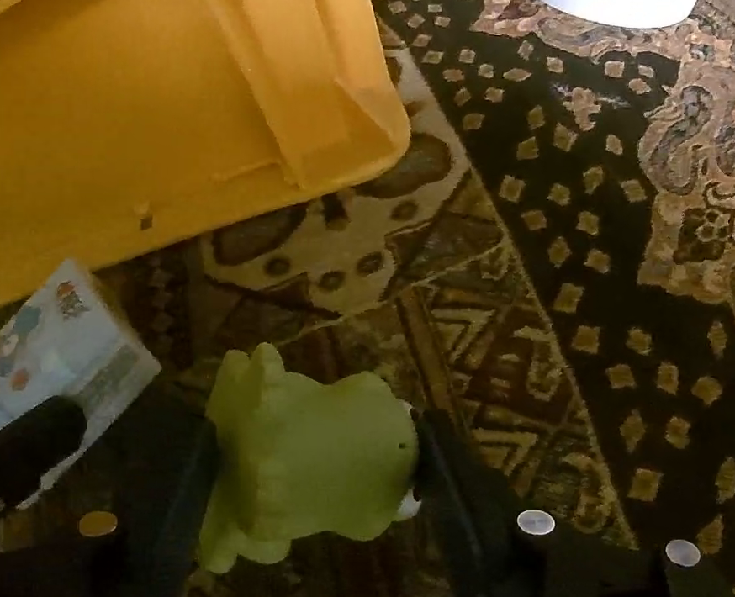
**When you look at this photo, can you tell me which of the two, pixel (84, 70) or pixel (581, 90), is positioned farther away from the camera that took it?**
pixel (581, 90)

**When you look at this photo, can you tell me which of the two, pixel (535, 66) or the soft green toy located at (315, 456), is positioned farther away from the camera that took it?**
pixel (535, 66)

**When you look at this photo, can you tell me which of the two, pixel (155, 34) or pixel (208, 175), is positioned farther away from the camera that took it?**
pixel (208, 175)

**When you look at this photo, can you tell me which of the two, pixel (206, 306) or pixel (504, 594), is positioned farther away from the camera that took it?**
pixel (206, 306)

